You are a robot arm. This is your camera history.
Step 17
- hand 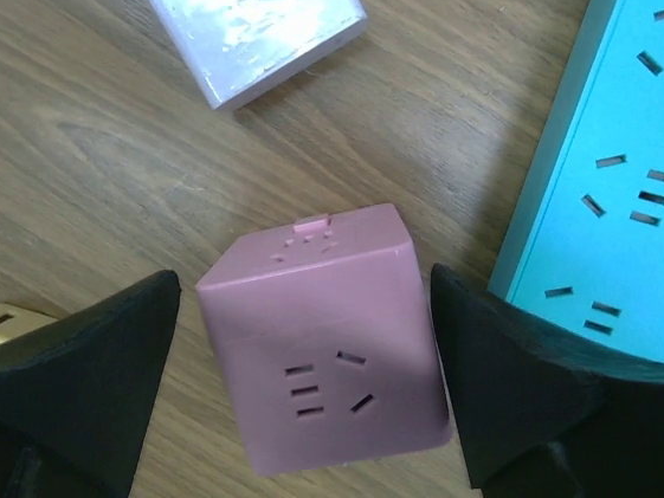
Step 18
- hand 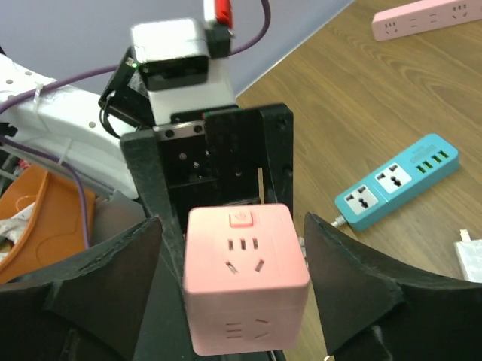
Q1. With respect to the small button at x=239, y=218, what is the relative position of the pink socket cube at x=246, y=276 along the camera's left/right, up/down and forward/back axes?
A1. Right by 0.3 cm, down by 2.3 cm, back by 3.0 cm

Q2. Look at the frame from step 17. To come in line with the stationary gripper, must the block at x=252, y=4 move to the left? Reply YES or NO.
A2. NO

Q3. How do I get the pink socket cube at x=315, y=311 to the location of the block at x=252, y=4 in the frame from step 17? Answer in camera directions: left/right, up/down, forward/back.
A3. Left by 1.8 cm, up by 8.6 cm, forward by 1.4 cm

